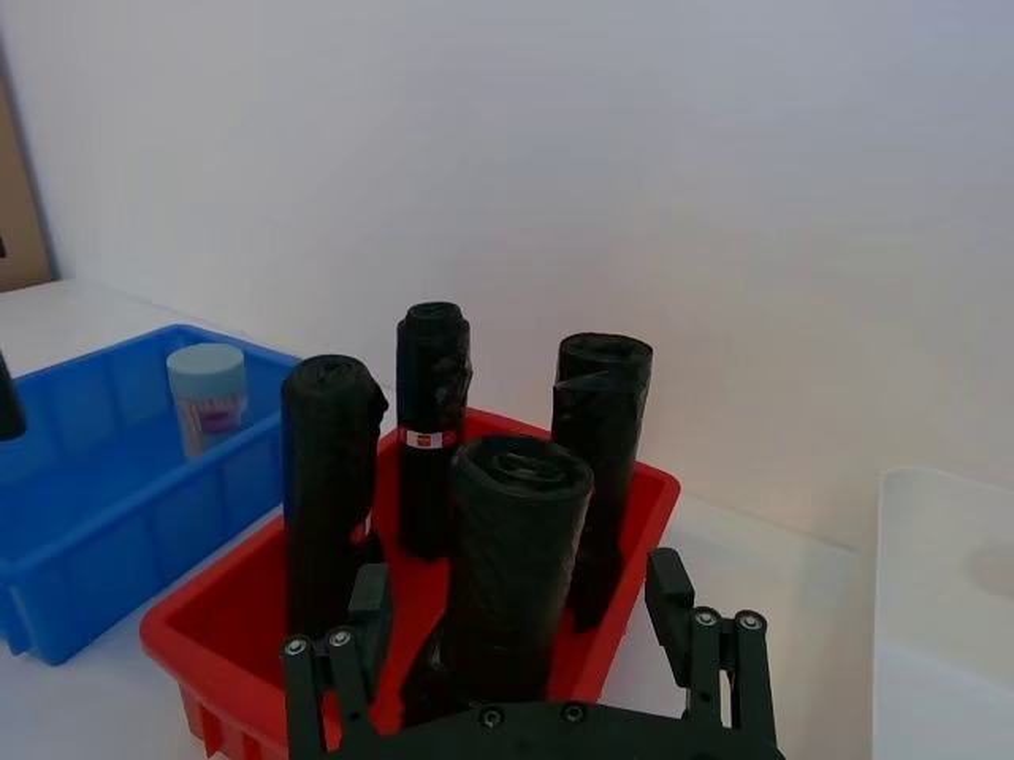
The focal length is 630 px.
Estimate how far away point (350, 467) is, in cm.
25.9
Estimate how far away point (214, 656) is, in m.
0.240
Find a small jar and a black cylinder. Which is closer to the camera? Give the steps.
Small jar: at (206, 371), depth ≈ 42.0 cm
Black cylinder: at (333, 402), depth ≈ 24.4 cm
Comparison: 24.4 < 42.0
Answer: black cylinder
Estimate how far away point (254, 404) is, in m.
0.485
